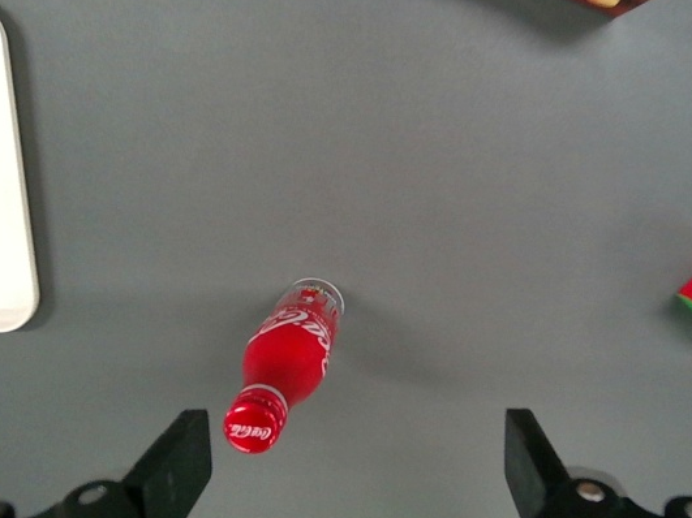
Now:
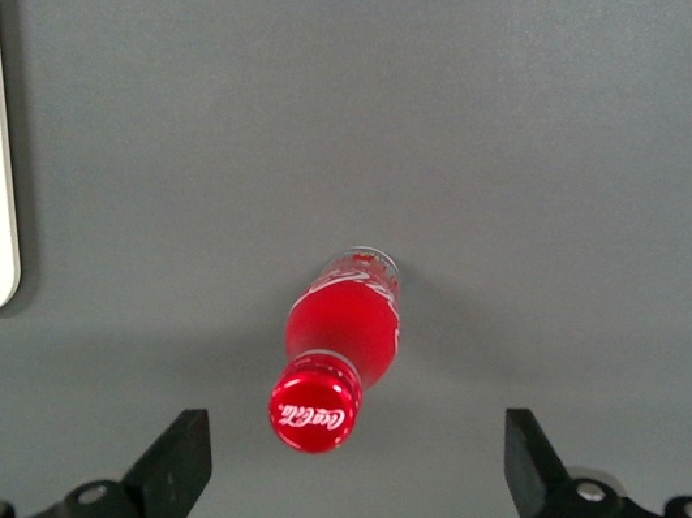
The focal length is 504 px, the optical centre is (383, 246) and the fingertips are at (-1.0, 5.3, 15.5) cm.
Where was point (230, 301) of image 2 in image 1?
[207, 319]
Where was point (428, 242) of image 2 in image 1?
[365, 275]
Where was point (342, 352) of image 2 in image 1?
[275, 385]
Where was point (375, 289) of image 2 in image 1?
[309, 329]
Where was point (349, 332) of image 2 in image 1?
[284, 368]
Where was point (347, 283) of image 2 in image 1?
[287, 326]
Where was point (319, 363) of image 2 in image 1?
[257, 396]
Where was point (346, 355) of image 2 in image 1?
[277, 388]
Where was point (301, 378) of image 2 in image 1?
[244, 407]
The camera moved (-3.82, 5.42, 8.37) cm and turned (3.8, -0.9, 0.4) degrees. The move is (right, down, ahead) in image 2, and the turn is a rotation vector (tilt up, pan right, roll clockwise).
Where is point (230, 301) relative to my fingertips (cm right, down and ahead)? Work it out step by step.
Same point in image 1: (207, 319)
Lens distortion: small
Corrected for the turn = (207, 319) rotated by (-3.8, 0.9, -0.4) degrees = (214, 354)
Parallax in y = 354 - 301 = 53 px
Pixels from centre = 354 - 246 = 108 px
Depth = (focal length * move down - pixels from centre * move ahead) / parallax = (504 * 5.42 - 108 * 8.37) / 53 = (2731.68 - 903.96) / 53 = 1827.72 / 53 = 34.5 cm
Right of the camera = (x - centre x) * depth / focal length = (230 - 383) * 34.5 / 504 = -10.5 cm
Down from the camera = (y - centre y) * depth / focal length = (301 - 246) * 34.5 / 504 = 3.8 cm
From the fingertips = (right, down, depth) - fingertips = (-10.5, 3.8, 34.5) - (-1.0, 5.3, 15.5) = (-9.5, -1.5, 19.0) cm
Between the fingers? no
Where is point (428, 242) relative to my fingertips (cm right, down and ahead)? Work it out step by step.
Same point in image 1: (365, 275)
Lens distortion: small
Corrected for the turn = (365, 275) rotated by (-3.8, 0.9, -0.4) degrees = (373, 309)
Parallax in y = 309 - 242 = 67 px
Pixels from centre = 309 - 246 = 63 px
Depth = (focal length * move down - pixels from centre * move ahead) / parallax = (504 * 5.42 - 63 * 8.37) / 67 = (2731.68 - 527.31) / 67 = 2204.37 / 67 = 32.9 cm
Right of the camera = (x - centre x) * depth / focal length = (428 - 383) * 32.9 / 504 = 2.9 cm
Down from the camera = (y - centre y) * depth / focal length = (242 - 246) * 32.9 / 504 = -0.3 cm
From the fingertips = (right, down, depth) - fingertips = (2.9, -0.3, 32.9) - (-1.0, 5.3, 15.5) = (3.9, -5.6, 17.4) cm
Between the fingers? no
